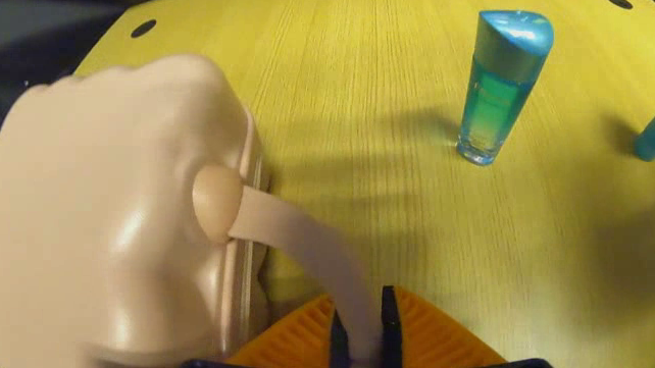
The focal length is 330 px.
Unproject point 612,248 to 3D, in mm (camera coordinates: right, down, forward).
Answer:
(220, 69, 184)

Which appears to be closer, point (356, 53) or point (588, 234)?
point (588, 234)

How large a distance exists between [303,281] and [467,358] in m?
0.15

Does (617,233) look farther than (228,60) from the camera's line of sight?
No

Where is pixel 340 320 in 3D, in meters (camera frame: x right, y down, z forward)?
(0.003, 0.058, 0.113)

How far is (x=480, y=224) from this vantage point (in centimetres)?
22.3

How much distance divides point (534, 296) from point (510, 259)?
0.04m

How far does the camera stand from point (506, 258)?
0.676 feet

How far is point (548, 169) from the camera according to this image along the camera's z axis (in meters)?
0.23

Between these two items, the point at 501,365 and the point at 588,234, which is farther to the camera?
the point at 588,234

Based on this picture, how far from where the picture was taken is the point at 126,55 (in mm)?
415

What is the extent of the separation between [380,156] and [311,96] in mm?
101

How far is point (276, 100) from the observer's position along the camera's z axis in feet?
1.02

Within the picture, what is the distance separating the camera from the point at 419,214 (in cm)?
23.5

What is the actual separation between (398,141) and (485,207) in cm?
9.4

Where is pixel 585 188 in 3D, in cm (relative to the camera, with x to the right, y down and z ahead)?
(21.0, 1.1, 21.2)

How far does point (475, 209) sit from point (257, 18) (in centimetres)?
38.4

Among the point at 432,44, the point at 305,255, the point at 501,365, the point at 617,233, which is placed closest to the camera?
the point at 501,365

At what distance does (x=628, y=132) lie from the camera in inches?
8.70

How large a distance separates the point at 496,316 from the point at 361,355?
0.14m

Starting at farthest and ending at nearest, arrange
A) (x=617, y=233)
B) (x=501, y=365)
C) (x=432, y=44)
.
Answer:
1. (x=432, y=44)
2. (x=617, y=233)
3. (x=501, y=365)

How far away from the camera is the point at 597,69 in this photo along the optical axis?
0.26 m

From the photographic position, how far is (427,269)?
0.705 feet
